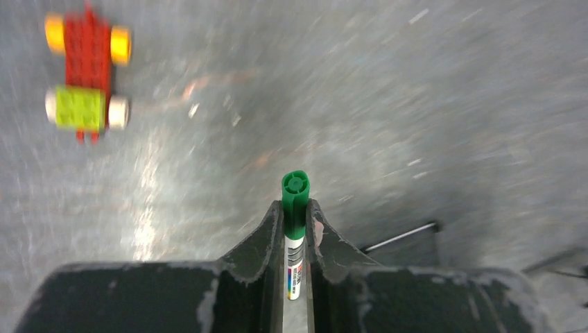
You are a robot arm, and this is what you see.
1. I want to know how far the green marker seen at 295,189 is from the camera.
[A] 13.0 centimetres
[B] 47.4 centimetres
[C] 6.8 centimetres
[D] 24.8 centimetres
[A] 13.0 centimetres
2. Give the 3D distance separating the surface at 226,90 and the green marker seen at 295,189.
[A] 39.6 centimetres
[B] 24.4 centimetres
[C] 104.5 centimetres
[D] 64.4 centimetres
[B] 24.4 centimetres
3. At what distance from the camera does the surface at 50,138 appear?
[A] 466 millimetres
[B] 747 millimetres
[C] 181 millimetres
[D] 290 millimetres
[D] 290 millimetres
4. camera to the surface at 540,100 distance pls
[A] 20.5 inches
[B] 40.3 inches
[A] 20.5 inches
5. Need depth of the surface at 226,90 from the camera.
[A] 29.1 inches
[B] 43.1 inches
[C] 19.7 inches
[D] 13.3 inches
[D] 13.3 inches
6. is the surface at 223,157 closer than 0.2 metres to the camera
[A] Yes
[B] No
[B] No
